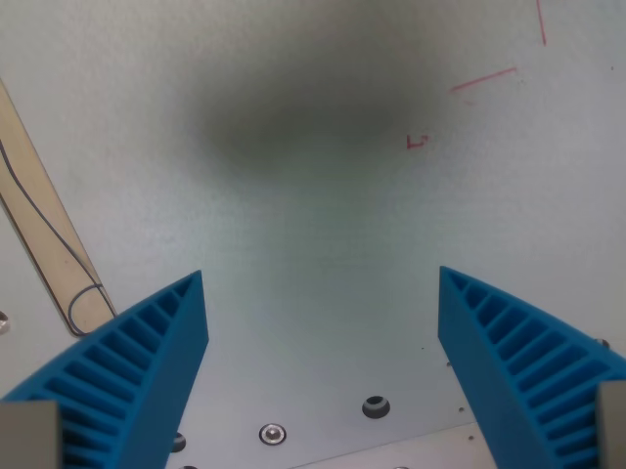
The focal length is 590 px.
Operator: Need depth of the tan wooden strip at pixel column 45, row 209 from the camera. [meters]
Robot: 0.333 meters
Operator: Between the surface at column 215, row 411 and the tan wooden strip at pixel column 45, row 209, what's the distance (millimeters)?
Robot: 167 millimeters
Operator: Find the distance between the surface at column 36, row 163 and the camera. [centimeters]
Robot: 32.2 centimeters
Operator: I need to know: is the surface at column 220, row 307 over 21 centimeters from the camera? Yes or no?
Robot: Yes
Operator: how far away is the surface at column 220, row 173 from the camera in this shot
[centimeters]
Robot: 32.7 centimeters
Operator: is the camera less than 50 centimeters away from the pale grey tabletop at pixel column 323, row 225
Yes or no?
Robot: Yes
